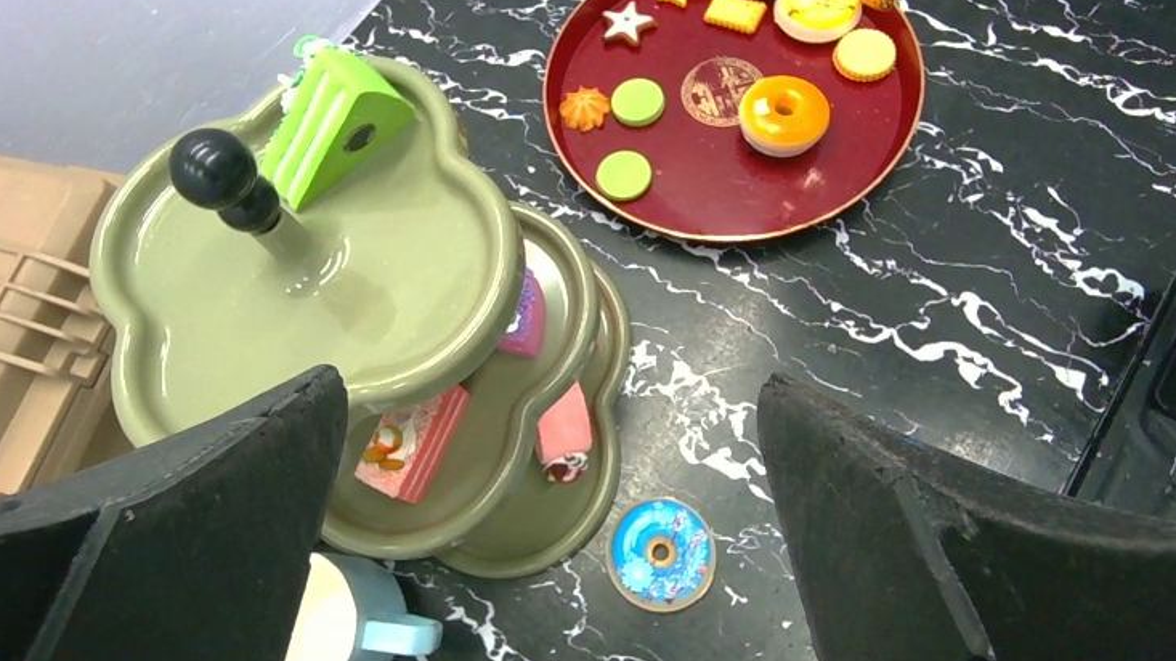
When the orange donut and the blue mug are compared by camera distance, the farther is the orange donut.
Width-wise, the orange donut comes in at 2.7 inches.
